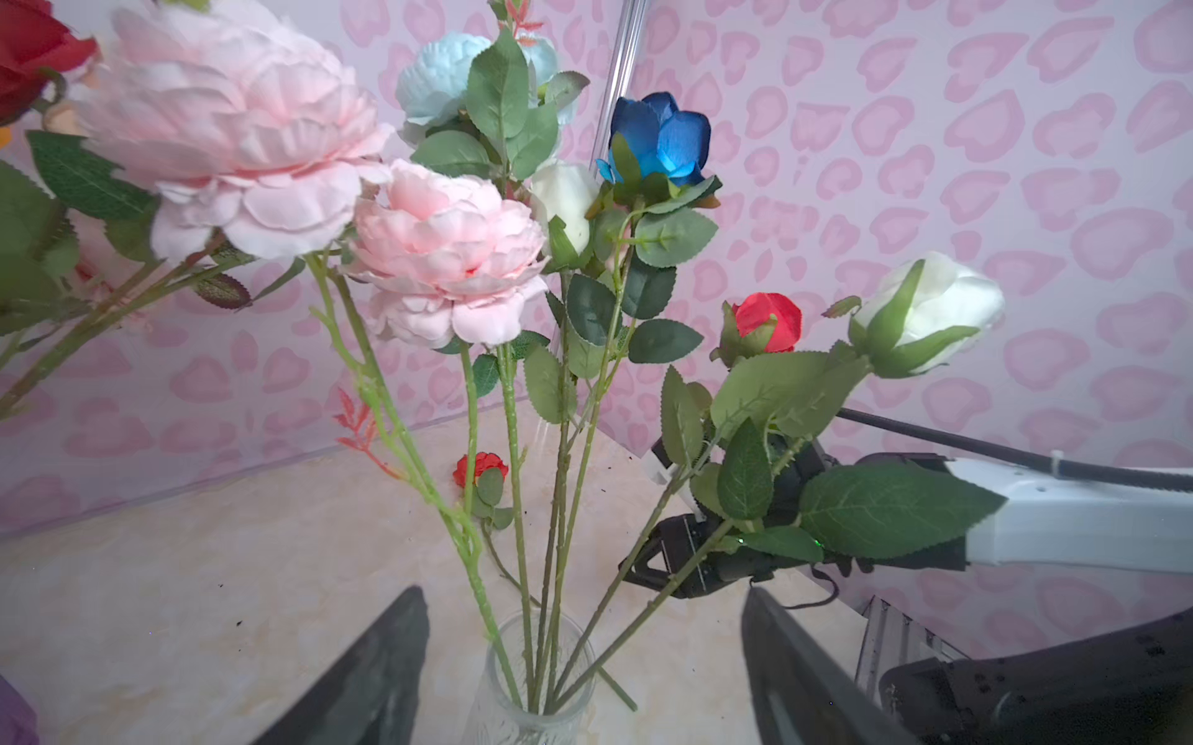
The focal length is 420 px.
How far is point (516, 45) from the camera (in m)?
0.197
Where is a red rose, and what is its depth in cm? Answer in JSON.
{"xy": [764, 303], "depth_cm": 32.5}
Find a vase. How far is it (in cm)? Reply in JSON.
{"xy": [494, 712], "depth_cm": 23.4}
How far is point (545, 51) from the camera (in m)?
0.270
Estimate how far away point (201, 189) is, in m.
0.112
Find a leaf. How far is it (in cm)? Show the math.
Pixel: (880, 510)
Edge pixels: (899, 463), (906, 554)
Span in the image = sqrt((906 - 899)^2 + (554 - 463)^2) = 91 px
Actual span: about 3.7 cm
Distance from the camera = focal length * actual span / span in the image = 420 * 3.7 / 91 = 17.1 cm
